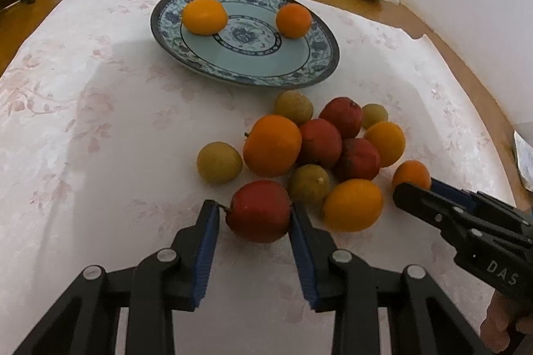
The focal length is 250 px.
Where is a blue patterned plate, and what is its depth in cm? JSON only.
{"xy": [249, 52], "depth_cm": 20.7}
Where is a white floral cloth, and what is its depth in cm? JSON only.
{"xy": [77, 171], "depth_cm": 12.4}
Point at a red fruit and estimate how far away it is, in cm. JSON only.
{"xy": [258, 215], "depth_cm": 10.6}
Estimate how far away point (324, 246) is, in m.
0.084
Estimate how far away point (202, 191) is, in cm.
13.9
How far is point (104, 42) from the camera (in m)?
0.183
